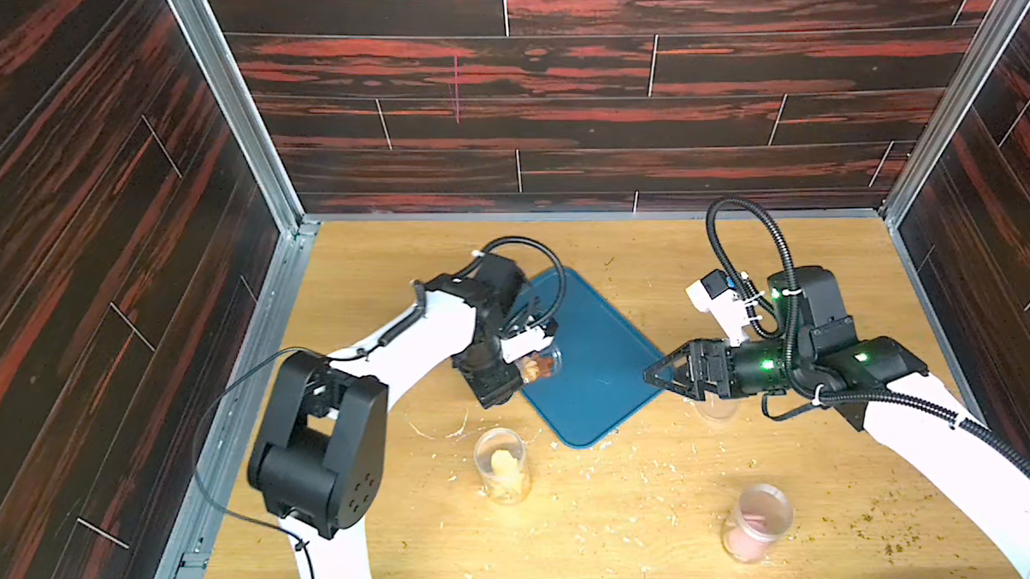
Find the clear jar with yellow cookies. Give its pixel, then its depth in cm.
(501, 456), 86.2 cm
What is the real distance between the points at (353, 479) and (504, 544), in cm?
41.3
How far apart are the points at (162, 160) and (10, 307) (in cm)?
31.1
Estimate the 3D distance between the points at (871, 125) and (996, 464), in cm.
76.6
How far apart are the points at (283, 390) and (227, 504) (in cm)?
50.0
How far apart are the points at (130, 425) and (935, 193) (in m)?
1.33
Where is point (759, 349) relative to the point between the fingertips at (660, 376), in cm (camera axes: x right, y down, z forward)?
9.5, -4.3, -8.3
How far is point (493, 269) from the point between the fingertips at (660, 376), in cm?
24.5
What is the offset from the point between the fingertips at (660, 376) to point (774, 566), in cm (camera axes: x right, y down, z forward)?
16.0, 26.0, 5.9
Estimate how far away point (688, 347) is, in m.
0.68
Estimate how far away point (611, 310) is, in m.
1.08
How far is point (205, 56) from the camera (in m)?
0.96
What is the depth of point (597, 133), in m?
1.09
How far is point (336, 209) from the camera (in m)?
1.27
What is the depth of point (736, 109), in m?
1.05
